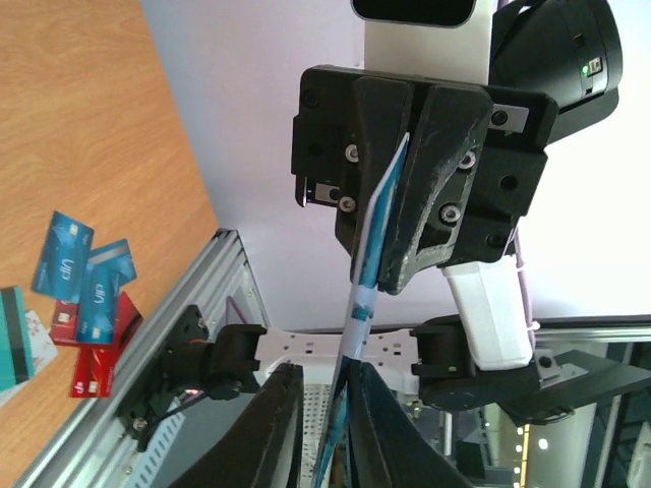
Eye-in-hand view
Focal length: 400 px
open gripper how much for the rectangular credit card at (66, 249)? Tell me briefly.
About 4.6 cm, judging by the image.

What would the rectangular credit card at (66, 249) measure tip to tip? Tell me briefly.
It's about 8.2 cm long.

